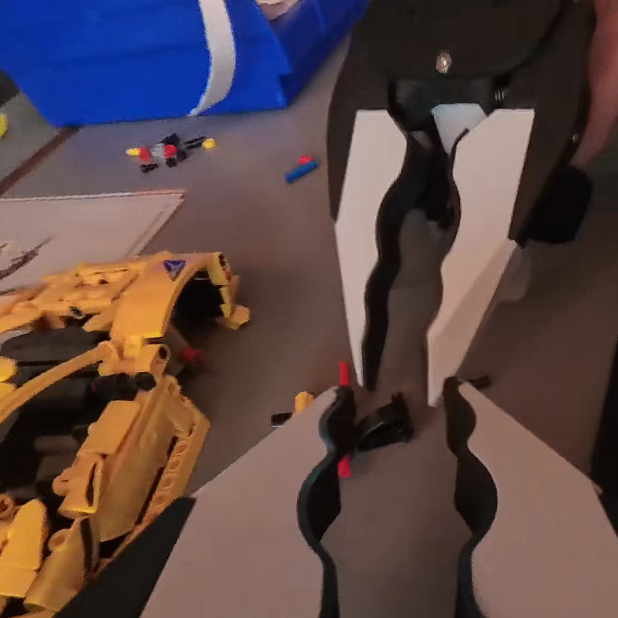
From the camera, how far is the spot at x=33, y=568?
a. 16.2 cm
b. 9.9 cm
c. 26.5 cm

a

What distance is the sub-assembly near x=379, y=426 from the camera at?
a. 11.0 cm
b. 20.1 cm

b

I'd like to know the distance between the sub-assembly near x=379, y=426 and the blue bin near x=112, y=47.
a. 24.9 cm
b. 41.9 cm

b

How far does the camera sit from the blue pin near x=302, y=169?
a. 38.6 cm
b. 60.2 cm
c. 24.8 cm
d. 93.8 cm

a

